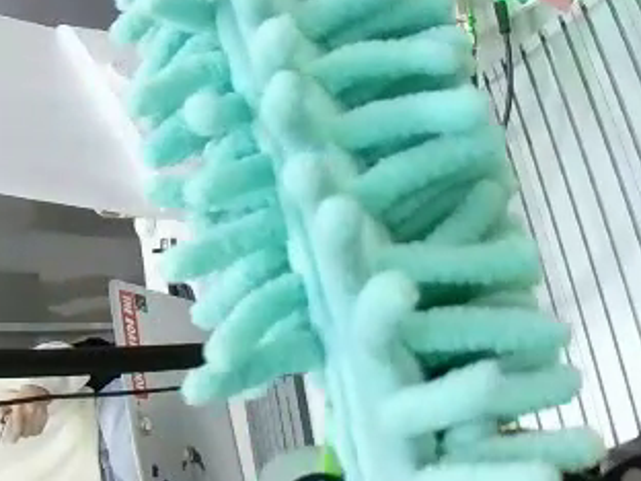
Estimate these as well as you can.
the spot at (311, 138) camera depth (inches)	4.3
the spot at (584, 241) z-depth (inches)	26.9
the spot at (584, 1) distance from lens (inches)	26.4
spatial distance the spot at (518, 75) to the spot at (311, 138) (inches)	27.2
depth at the spot at (574, 218) (inches)	27.3
range the spot at (551, 159) to the spot at (584, 1) (inches)	6.5
the spot at (551, 159) distance to camera (inches)	28.2
